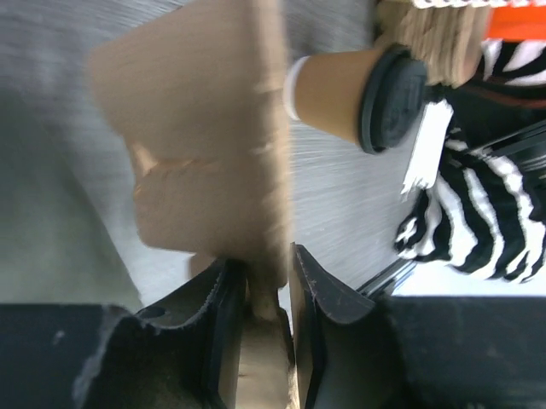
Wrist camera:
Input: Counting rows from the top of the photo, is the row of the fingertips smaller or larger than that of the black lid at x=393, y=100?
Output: larger
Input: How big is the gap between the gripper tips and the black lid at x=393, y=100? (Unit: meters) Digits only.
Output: 0.168
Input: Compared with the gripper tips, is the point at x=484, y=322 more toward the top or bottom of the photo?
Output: bottom
